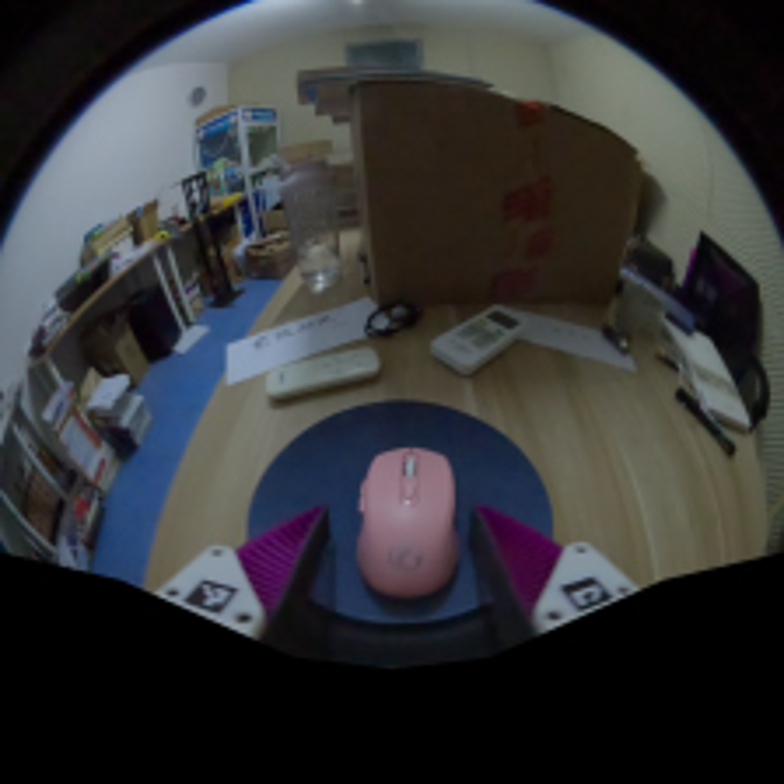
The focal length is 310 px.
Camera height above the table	21.3 cm
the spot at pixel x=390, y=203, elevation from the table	14.9 cm
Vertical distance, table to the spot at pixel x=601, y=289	3.0 cm
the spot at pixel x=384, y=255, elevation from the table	8.2 cm
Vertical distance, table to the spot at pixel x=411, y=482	4.3 cm
